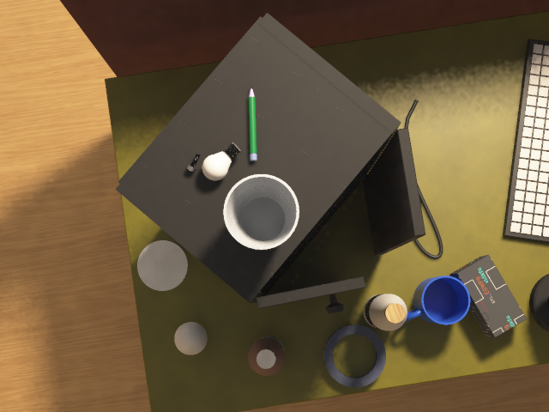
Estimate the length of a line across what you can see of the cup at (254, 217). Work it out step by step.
Actual size ≈ 8.5 cm
Endpoints: (234, 238), (288, 184)
Apparent size = √((288 − 234)² + (238 − 184)²) = 76 px
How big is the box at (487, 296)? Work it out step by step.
Actual size ≈ 12.7 cm
Endpoints: (468, 263), (507, 329)
Apparent size = √((507 − 468)² + (329 − 263)²) = 77 px
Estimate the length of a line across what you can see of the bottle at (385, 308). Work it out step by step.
Actual size ≈ 5.7 cm
Endpoints: (385, 293), (385, 330)
Apparent size = 330 − 293 = 37 px
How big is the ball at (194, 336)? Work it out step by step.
Actual size ≈ 5.5 cm
Endpoints: (176, 345), (205, 331)
Apparent size = √((205 − 176)² + (345 − 331)²) = 32 px
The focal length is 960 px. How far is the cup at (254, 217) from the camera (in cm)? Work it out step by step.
Distance from the camera = focal length × actual size / apparent size = 960 × 8.5 / 76 = 107.4 cm
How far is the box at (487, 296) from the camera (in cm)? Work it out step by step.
Distance from the camera = focal length × actual size / apparent size = 960 × 12.7 / 77 = 158.3 cm
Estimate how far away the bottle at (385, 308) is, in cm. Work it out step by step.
Distance from the camera = focal length × actual size / apparent size = 960 × 5.7 / 37 = 147.9 cm
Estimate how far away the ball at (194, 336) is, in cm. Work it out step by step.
Distance from the camera = focal length × actual size / apparent size = 960 × 5.5 / 32 = 165.0 cm
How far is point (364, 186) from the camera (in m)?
1.699
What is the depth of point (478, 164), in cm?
171.4
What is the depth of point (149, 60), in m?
1.895
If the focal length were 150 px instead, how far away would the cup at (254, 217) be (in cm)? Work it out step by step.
Distance from the camera = focal length × actual size / apparent size = 150 × 8.5 / 76 = 16.8 cm
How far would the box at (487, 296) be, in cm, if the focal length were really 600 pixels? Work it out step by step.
Distance from the camera = focal length × actual size / apparent size = 600 × 12.7 / 77 = 99.0 cm
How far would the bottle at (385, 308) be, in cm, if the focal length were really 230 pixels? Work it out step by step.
Distance from the camera = focal length × actual size / apparent size = 230 × 5.7 / 37 = 35.4 cm
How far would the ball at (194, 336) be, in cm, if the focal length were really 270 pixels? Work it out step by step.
Distance from the camera = focal length × actual size / apparent size = 270 × 5.5 / 32 = 46.4 cm
